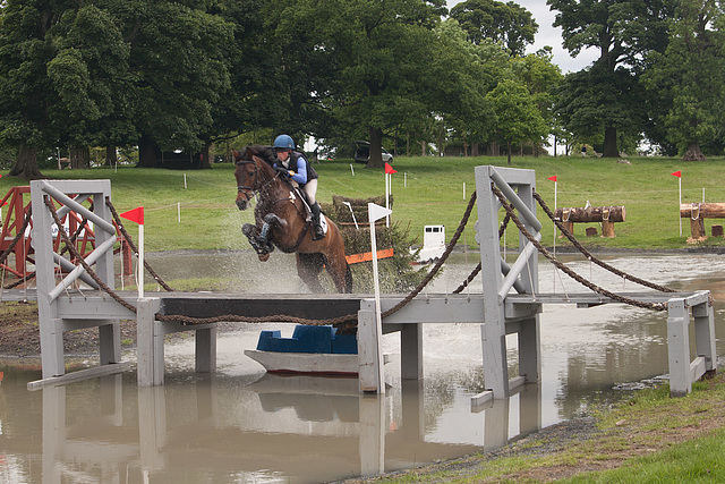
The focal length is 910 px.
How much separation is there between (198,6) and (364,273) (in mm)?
34434

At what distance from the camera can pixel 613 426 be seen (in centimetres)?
891

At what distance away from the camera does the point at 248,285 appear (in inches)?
861

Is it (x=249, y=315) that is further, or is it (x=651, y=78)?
(x=651, y=78)

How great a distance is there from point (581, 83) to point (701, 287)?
50162mm

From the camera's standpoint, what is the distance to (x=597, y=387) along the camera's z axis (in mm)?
11930

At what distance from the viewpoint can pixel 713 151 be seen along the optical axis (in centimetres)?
7119

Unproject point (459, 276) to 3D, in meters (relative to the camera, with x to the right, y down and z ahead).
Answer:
(2.57, 0.90, 24.22)

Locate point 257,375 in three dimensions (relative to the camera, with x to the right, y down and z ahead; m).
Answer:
(-1.59, 2.03, 13.91)

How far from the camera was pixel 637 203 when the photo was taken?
145ft

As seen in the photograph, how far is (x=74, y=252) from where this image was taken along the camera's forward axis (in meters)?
13.8

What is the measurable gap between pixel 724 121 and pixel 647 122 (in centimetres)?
786

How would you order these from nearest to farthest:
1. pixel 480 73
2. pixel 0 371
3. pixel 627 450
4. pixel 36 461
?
pixel 627 450 → pixel 36 461 → pixel 0 371 → pixel 480 73

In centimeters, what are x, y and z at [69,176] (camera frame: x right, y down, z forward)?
(-1546, -347, 4825)

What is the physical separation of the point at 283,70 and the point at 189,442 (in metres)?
53.7

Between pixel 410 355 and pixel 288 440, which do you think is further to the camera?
pixel 410 355

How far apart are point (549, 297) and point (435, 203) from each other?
105 feet

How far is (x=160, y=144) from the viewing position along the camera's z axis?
48375 millimetres

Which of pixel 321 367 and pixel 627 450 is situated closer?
pixel 627 450

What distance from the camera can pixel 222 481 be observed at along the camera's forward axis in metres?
8.18

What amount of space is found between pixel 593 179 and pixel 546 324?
39994 mm

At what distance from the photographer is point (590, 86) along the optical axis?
226 feet

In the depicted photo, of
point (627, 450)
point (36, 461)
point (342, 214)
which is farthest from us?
point (342, 214)
